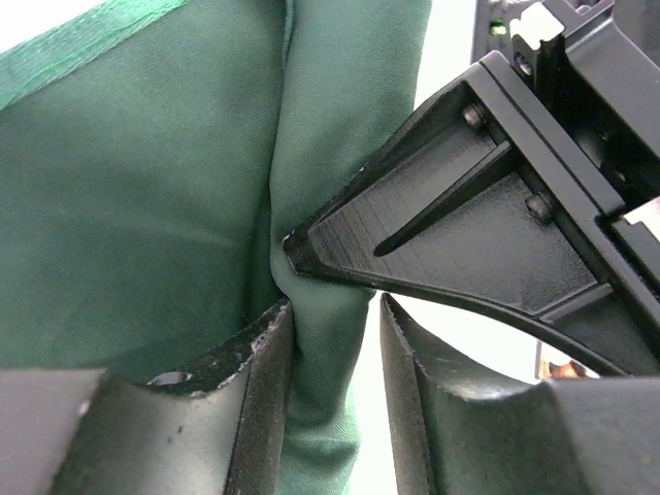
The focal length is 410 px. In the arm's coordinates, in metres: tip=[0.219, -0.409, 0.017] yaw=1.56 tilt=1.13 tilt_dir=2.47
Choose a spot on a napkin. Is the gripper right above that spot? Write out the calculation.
Napkin: at (134, 206)
Spot straight below the gripper: (331, 299)
Gap right in the image ≈ -0.066 m
Gap up in the image ≈ 0.033 m
Image right, in the arm's axes = (cos(yaw), sin(yaw)) = (cos(1.56), sin(1.56)) = (0.011, 1.000)
Image up, in the arm's axes = (-sin(yaw), cos(yaw)) = (-1.000, 0.011)
Move = gap right · image right + gap up · image up = -0.066 · (0.011, 1.000) + 0.033 · (-1.000, 0.011) = (-0.034, -0.066) m
Target = tip + move = (0.219, -0.409) + (-0.034, -0.066) = (0.185, -0.475) m
Length of the move = √((-0.034)² + (-0.066)²) = 0.074 m
Lined up (within 0.02 m)? 0.074 ≥ 0.02, so no
